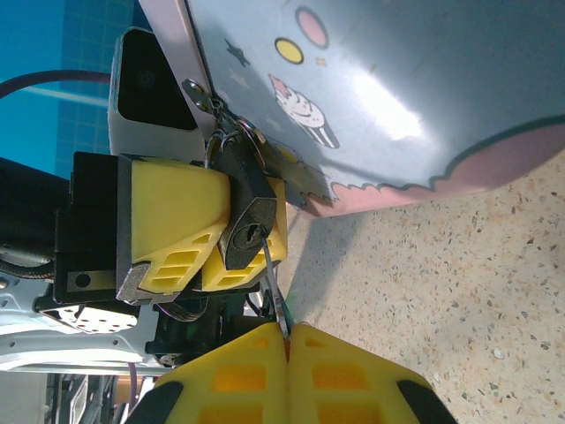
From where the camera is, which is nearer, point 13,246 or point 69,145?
point 13,246

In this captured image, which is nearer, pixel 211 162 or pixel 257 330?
pixel 257 330

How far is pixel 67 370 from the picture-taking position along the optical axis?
1.306 ft

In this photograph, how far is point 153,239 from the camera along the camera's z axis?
10.5cm

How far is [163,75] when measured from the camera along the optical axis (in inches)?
6.70

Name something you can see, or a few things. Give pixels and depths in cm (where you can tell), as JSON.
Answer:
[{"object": "shackle", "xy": [252, 132]}, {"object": "key", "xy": [270, 278]}, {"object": "keyhole", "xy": [250, 234], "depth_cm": 11.3}, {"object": "cartoon-printed tin", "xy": [397, 97]}]

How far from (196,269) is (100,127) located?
2.091ft

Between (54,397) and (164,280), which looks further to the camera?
(54,397)

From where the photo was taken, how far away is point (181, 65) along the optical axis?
0.330ft

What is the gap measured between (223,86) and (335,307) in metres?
0.241

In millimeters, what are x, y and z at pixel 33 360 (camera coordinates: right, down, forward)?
(-272, 158, 373)

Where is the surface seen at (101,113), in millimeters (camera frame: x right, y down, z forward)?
(-340, -191, 642)

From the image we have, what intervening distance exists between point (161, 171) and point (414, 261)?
0.153 m

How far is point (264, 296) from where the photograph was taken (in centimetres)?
51.5

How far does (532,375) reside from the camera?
12.4 centimetres

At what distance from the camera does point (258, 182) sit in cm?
10.5

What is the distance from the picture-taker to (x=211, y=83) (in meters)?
0.102

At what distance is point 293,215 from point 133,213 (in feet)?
1.240
